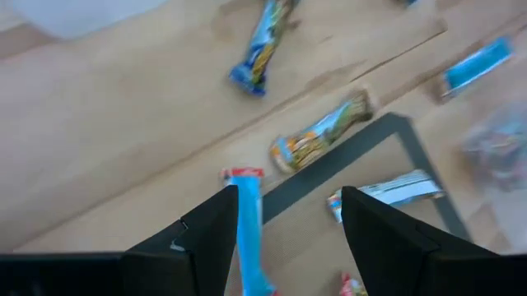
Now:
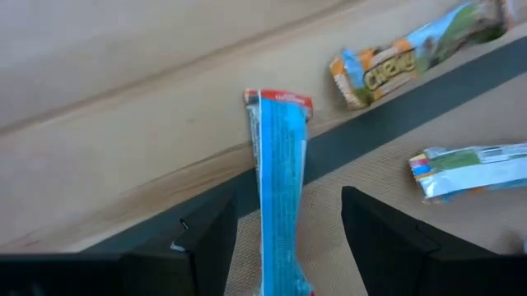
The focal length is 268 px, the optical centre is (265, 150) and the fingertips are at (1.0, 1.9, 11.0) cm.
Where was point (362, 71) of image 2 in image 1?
[290, 152]
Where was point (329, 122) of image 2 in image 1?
[275, 182]
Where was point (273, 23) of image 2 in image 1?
[235, 126]
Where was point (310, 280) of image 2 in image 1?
[273, 283]
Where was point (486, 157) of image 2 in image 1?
[371, 192]
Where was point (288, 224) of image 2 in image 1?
[255, 251]
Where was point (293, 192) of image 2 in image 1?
[256, 231]
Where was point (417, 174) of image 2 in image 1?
[333, 208]
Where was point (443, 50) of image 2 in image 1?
[337, 132]
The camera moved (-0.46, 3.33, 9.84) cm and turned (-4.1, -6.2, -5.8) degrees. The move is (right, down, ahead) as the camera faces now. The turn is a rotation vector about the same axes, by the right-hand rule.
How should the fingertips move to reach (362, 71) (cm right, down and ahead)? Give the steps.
Same point in image 1: (290, 152)
Lens distortion: small
Corrected for the turn = (290, 152) rotated by (4.1, 6.2, 5.8) degrees = (320, 137)
Shift in y = 137 − 71 = 66 px
Pixels from centre = 137 − 150 = -13 px
Depth = (focal length × move down − pixels from centre × move ahead) / shift = (268 × 3.33 − (-13) × 9.84) / 66 = (892.44 − (-127.92)) / 66 = 1020.36 / 66 = 15.5 cm
Right of the camera = (x − centre x) × depth / focal length = (362 − 265) × 15.5 / 268 = 5.6 cm
Down from the camera = (y − centre y) × depth / focal length = (71 − 150) × 15.5 / 268 = -4.6 cm
Offset = (right, down, depth) − fingertips = (5.6, -4.6, 15.5) − (1.0, 1.9, 11.0) = (4.6, -6.5, 4.5) cm
If I closed now, would that point be between the fingertips? no
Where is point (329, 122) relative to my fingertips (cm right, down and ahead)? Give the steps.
Same point in image 1: (275, 182)
Lens distortion: small
Corrected for the turn = (275, 182) rotated by (4.1, 6.2, 5.8) degrees = (302, 165)
Shift in y = 165 − 122 = 43 px
Pixels from centre = 165 − 150 = 15 px
Depth = (focal length × move down − pixels from centre × move ahead) / shift = (268 × 3.33 − 15 × 9.84) / 43 = (892.44 − 147.6) / 43 = 744.84 / 43 = 17.3 cm
Right of the camera = (x − centre x) × depth / focal length = (329 − 265) × 17.3 / 268 = 4.1 cm
Down from the camera = (y − centre y) × depth / focal length = (122 − 150) × 17.3 / 268 = -1.8 cm
Offset = (right, down, depth) − fingertips = (4.1, -1.8, 17.3) − (1.0, 1.9, 11.0) = (3.1, -3.7, 6.3) cm
If I closed now, would that point be between the fingertips? no
